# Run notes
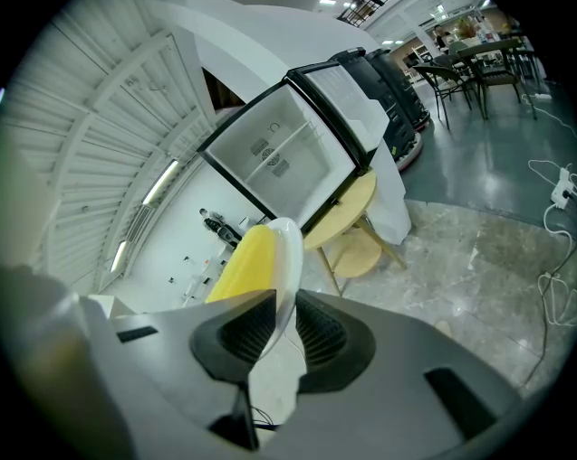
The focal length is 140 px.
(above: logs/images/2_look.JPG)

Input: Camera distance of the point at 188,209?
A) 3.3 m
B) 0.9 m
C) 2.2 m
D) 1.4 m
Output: A
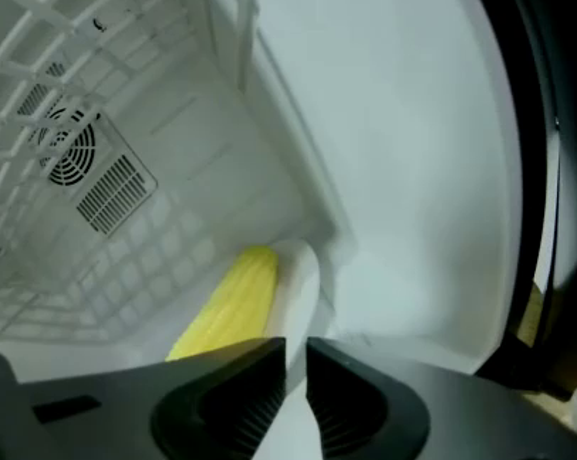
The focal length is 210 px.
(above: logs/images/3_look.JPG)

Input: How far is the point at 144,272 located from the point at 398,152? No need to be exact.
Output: 0.3 m.
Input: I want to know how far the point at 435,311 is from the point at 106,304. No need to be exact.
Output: 0.3 m.
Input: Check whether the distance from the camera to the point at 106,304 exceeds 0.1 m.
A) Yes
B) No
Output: A
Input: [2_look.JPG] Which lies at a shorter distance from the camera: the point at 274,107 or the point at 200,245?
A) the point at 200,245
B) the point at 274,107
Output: B
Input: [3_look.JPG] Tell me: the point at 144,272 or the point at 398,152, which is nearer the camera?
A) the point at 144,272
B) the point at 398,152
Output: B
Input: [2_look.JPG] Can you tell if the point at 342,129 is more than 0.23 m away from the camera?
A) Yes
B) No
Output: A
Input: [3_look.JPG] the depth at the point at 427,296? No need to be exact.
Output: 0.1 m.
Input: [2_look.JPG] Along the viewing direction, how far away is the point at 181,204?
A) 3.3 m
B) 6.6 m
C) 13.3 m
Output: A
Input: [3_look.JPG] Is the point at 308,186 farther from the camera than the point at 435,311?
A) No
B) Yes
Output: B
